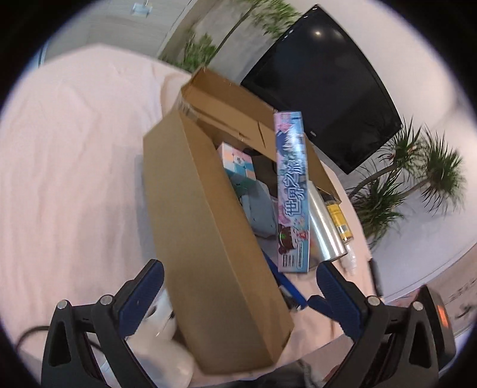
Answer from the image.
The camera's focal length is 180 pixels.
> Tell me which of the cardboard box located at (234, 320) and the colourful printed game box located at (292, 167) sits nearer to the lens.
The cardboard box, I think.
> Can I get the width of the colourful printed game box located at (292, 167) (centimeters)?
Looks like 3.1 cm.
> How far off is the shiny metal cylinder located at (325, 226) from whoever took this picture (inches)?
I'd say 11.7 in.
